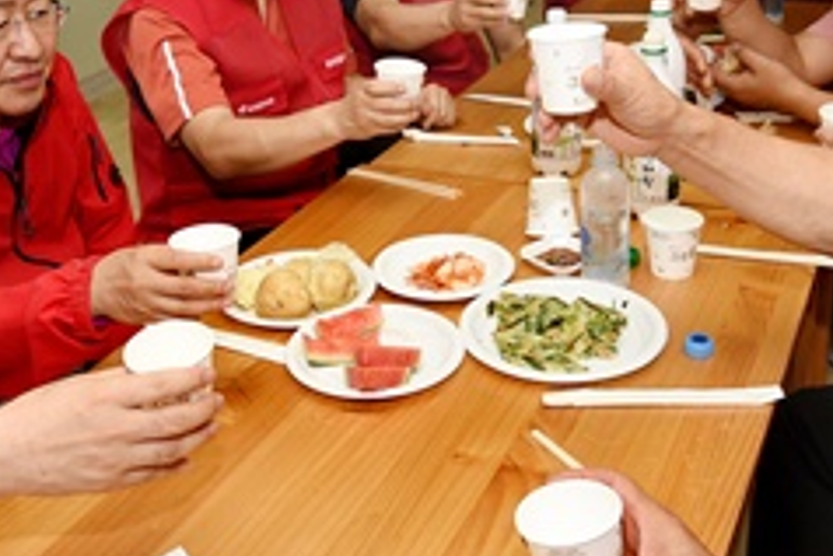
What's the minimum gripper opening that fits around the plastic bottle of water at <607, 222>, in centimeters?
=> 5.4 centimeters
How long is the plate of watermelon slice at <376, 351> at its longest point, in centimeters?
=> 17.2 centimeters
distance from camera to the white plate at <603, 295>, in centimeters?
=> 147.5 centimeters
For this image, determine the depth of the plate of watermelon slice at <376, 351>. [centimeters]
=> 134.8 centimeters
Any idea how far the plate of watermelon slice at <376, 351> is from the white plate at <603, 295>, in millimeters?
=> 274 millimeters
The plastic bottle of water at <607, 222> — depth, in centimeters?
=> 154.4 centimeters
